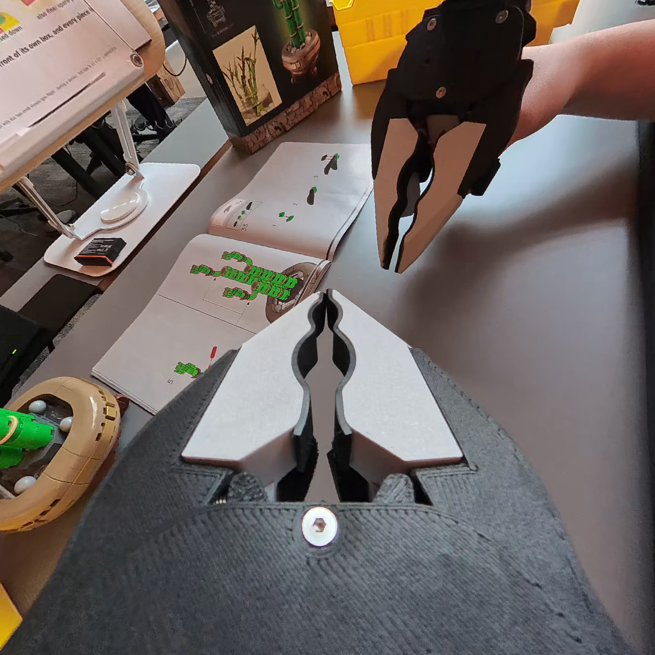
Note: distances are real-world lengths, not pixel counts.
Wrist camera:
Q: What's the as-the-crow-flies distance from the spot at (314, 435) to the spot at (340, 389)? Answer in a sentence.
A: The estimated distance from the spot at (340, 389) to the spot at (314, 435) is 5.8 inches.
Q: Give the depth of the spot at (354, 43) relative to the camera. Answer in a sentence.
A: The depth of the spot at (354, 43) is 16.3 inches.
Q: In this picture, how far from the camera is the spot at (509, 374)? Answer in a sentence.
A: The distance from the camera to the spot at (509, 374) comes out to 8.0 inches.
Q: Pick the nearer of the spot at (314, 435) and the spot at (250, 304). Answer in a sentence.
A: The spot at (314, 435) and the spot at (250, 304) differ in depth, and the closer of them is the spot at (314, 435).
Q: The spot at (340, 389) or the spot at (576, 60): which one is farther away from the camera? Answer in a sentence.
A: Of the spot at (340, 389) and the spot at (576, 60), the one sitting further away is the spot at (576, 60).
